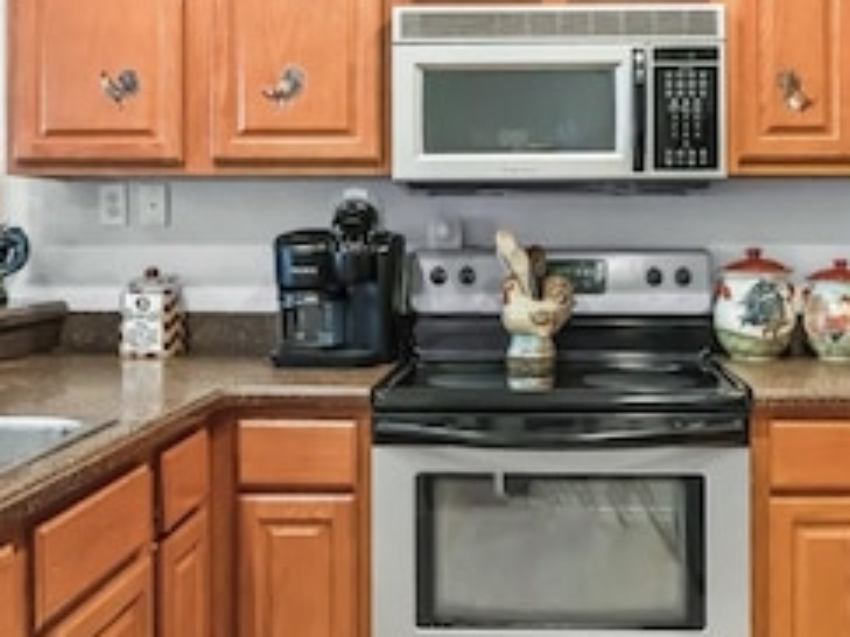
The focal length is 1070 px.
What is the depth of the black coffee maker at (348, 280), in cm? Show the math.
Endpoints: (346, 193), (345, 366)
Physical size ~ 39.6 cm
Apparent size = sqrt((346 - 345)**2 + (366 - 193)**2) = 173 px
Distance = focal length * physical size / apparent size = 1070 * 39.6 / 173 = 244.9 cm
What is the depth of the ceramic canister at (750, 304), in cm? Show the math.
Endpoints: (754, 247), (754, 361)
Physical size ~ 27.2 cm
Apparent size = 361 - 247 = 114 px
Distance = focal length * physical size / apparent size = 1070 * 27.2 / 114 = 255.3 cm
